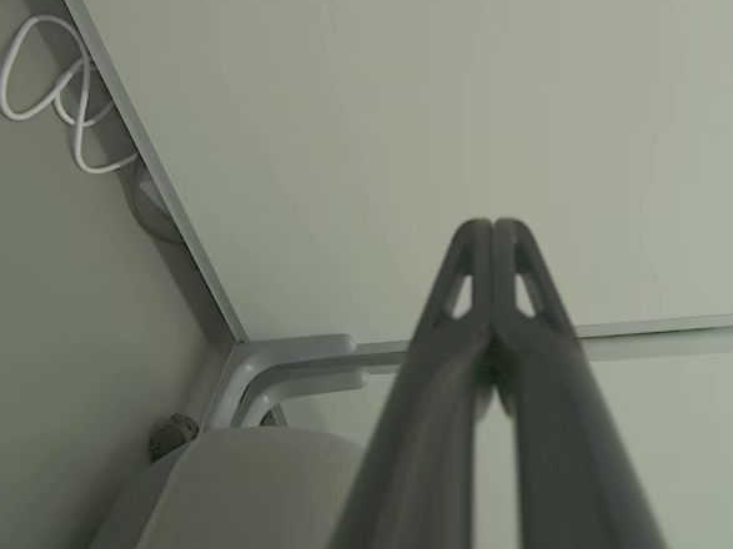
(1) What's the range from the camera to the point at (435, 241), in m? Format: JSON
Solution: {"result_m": 0.795}
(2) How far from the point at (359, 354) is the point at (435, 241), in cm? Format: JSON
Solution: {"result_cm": 24.3}
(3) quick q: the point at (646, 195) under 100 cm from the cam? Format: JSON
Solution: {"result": true}
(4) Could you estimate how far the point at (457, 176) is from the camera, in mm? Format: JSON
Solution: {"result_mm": 730}
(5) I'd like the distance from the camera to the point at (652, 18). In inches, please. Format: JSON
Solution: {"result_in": 22.2}
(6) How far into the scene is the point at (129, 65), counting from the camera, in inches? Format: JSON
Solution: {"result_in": 28.5}
